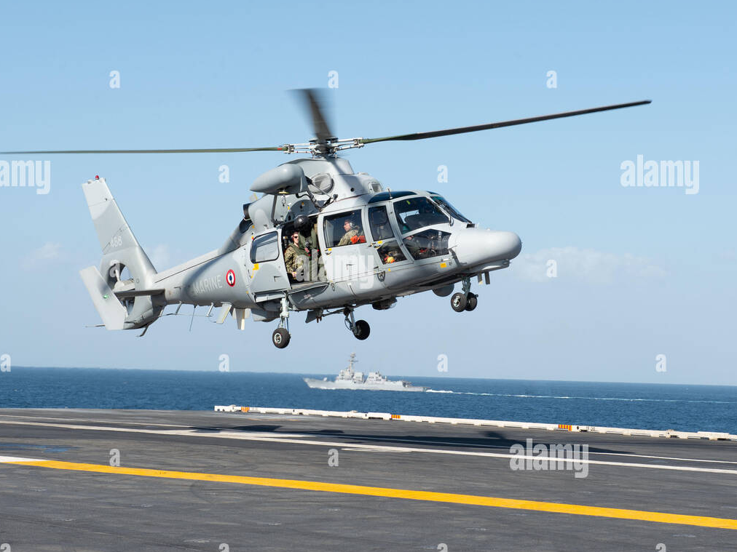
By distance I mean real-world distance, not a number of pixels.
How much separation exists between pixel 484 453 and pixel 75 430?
13.7 meters

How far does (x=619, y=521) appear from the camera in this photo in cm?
1259

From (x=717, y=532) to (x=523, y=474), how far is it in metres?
6.80

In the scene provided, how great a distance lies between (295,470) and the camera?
59.3 feet

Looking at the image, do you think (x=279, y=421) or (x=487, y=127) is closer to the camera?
(x=487, y=127)

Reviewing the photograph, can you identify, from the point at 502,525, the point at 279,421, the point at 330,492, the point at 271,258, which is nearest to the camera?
the point at 502,525

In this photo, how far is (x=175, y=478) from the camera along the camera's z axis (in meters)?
16.2

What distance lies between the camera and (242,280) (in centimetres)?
2561

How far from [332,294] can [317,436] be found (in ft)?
22.5

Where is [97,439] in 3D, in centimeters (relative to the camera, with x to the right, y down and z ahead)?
(-780, 472, 2459)

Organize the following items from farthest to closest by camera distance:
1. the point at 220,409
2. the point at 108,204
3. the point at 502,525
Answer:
1. the point at 220,409
2. the point at 108,204
3. the point at 502,525

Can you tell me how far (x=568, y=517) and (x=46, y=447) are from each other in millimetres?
14135

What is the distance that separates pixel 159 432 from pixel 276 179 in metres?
11.0

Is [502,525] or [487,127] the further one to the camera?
[487,127]

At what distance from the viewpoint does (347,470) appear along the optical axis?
59.5 feet

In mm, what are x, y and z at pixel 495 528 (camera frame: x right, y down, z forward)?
(1699, 3381, 11576)

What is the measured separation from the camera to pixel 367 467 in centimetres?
1898

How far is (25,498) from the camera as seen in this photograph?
1304 centimetres

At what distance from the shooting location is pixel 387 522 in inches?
464

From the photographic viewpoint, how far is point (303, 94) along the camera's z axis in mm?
21340

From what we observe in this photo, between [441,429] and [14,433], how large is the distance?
17011 millimetres

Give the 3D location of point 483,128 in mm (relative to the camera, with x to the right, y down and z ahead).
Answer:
(2580, -3310, 19671)

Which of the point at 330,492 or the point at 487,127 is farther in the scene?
the point at 487,127
